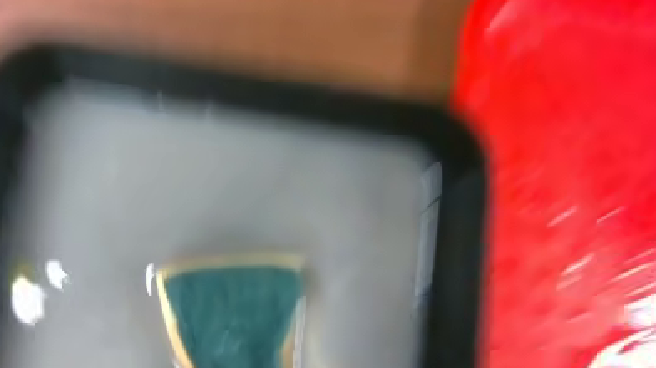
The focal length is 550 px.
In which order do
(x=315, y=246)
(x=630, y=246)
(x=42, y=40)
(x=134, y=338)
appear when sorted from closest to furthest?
(x=42, y=40) → (x=134, y=338) → (x=315, y=246) → (x=630, y=246)

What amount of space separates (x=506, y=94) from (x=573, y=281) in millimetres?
89

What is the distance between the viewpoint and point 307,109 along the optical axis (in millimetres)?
223

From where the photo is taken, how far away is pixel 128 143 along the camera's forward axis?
214 millimetres

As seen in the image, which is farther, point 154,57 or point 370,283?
point 370,283

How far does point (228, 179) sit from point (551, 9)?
0.171m

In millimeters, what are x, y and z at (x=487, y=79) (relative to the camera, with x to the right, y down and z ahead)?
(71, -46, 255)

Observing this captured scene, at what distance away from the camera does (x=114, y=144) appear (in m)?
0.212

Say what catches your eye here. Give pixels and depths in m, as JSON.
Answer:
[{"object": "grey tray", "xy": [461, 256], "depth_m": 0.216}]

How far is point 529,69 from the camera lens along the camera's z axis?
26.1 cm

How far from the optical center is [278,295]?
18.9cm

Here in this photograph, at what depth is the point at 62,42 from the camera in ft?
0.603

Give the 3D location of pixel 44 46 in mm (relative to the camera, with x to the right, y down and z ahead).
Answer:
(-99, -48, 184)

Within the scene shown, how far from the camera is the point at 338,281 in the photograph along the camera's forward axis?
223mm

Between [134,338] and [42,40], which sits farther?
[134,338]

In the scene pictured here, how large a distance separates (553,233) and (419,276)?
0.219ft

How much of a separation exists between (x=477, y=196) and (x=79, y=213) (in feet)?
0.507

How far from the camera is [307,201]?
226 mm
